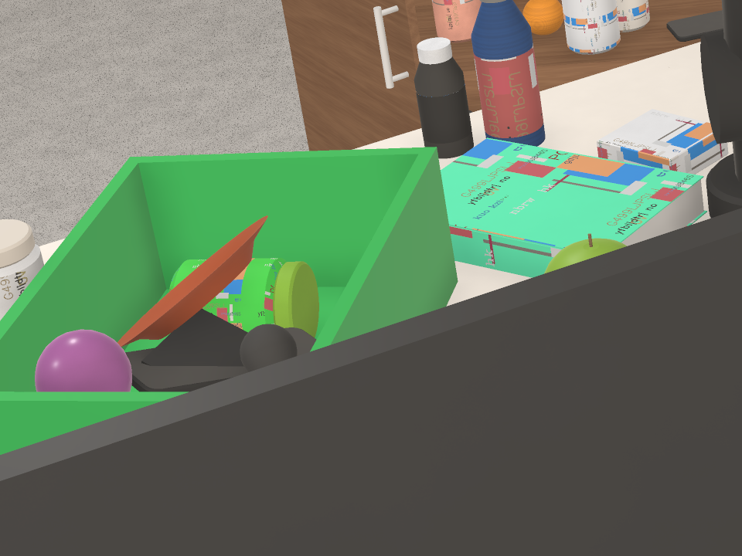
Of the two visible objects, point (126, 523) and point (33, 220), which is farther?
point (33, 220)

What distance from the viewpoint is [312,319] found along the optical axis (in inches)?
70.14

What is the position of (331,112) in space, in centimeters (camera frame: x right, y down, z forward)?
(-6.2, -25.7, 356.3)

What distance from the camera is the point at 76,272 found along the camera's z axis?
1743mm

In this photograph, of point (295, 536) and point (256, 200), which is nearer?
point (295, 536)

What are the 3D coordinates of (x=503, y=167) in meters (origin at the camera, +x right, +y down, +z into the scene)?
(0.113, -0.094, 1.951)

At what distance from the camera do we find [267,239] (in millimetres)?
1864

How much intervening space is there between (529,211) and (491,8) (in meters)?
0.229

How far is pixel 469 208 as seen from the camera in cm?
189.0

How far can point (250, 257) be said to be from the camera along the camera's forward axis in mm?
1662

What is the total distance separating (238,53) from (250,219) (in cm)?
259.6

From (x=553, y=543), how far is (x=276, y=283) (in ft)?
2.444

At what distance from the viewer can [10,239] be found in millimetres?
1704

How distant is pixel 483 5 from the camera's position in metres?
2.010

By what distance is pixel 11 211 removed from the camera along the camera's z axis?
392.9cm

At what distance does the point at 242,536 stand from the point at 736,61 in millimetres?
931

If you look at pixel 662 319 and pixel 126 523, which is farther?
pixel 662 319
